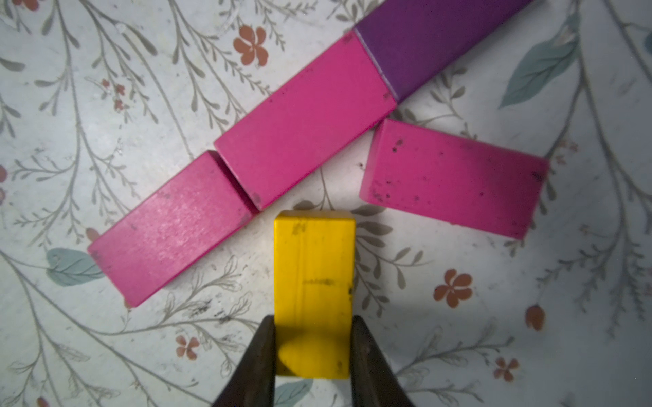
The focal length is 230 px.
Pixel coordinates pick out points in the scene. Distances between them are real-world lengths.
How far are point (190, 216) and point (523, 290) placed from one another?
14.4 cm

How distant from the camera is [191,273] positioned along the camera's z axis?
0.339ft

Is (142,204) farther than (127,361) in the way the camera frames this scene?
No

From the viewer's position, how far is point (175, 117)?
9.5 cm

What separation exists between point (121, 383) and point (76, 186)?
9.0 cm

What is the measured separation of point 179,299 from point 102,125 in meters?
0.08

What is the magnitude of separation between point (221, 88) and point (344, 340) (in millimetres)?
105

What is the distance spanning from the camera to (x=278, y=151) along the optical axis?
0.269 feet

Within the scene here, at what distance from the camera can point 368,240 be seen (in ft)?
0.33

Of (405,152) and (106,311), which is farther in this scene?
(106,311)

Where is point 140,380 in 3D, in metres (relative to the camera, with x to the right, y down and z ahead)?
(-0.085, 0.082, 0.111)

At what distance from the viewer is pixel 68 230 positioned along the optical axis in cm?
10.2

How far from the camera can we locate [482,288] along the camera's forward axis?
0.334ft

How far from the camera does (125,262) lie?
88 mm

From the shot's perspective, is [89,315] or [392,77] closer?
[392,77]

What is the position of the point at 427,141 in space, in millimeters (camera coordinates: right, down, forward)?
(39, -19, 80)

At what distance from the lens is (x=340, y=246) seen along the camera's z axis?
0.08 meters

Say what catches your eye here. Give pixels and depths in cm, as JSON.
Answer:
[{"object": "yellow block", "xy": [314, 264], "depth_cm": 8.4}]
